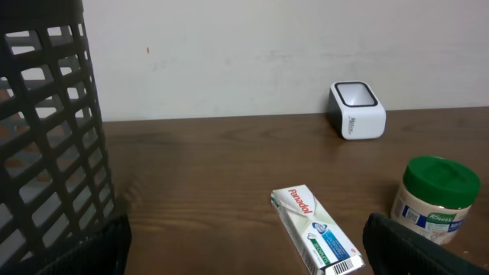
what's the forward distance to the jar from the fingertips along the tool axis

13.6 cm

How much left-right adjustment before the fingers are lined up with the box at 330,254?

right: 8.6 cm

sideways offset the jar vs gripper

right: 20.1 cm

